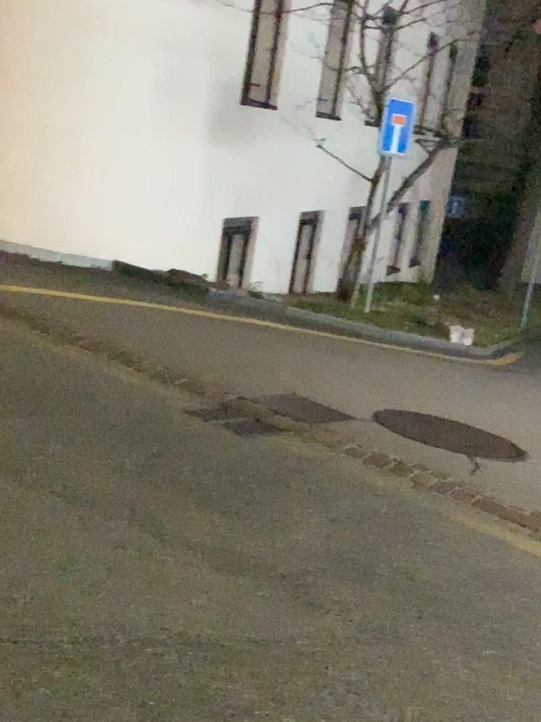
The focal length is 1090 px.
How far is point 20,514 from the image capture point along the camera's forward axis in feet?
13.5

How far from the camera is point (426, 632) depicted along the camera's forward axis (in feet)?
12.5

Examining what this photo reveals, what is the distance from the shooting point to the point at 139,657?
3260 mm

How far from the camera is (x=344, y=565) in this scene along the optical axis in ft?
14.0

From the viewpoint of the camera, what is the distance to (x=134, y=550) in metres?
4.01

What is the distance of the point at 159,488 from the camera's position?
470 cm
